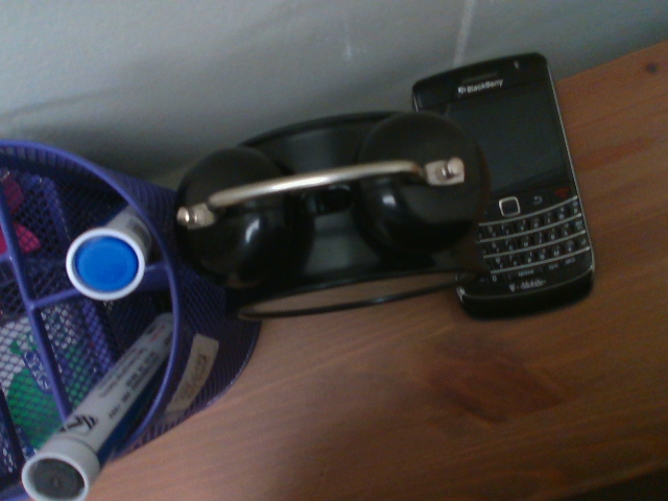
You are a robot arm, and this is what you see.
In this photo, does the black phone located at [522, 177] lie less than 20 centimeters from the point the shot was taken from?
nope
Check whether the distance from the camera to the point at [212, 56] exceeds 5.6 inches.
yep
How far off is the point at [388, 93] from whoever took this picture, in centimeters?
Roughly 30.5 centimeters.
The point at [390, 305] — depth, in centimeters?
27.9 centimeters or so.
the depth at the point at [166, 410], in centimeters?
The depth is 19.0 centimeters.
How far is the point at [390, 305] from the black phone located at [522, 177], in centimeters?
I'd say 7.8 centimeters.
